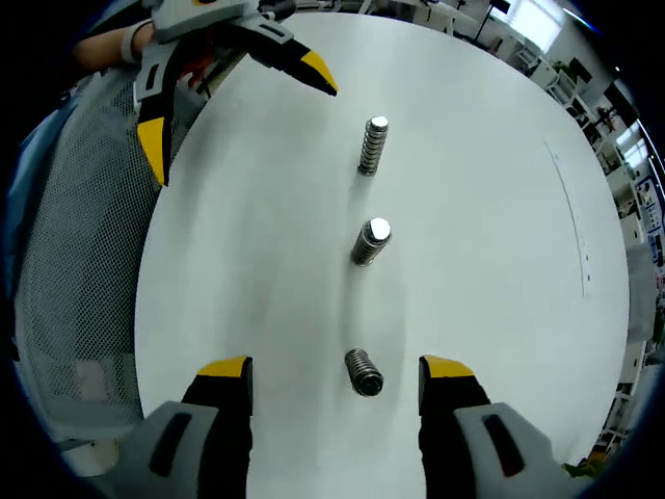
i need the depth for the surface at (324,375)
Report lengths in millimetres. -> 145 mm
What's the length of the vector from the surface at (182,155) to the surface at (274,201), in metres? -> 0.144 m
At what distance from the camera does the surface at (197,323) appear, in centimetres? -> 14.9 cm
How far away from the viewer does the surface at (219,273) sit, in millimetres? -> 159 mm
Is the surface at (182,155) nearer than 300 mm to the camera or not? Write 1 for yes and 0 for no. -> 1
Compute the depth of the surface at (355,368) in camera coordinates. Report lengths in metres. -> 0.116 m
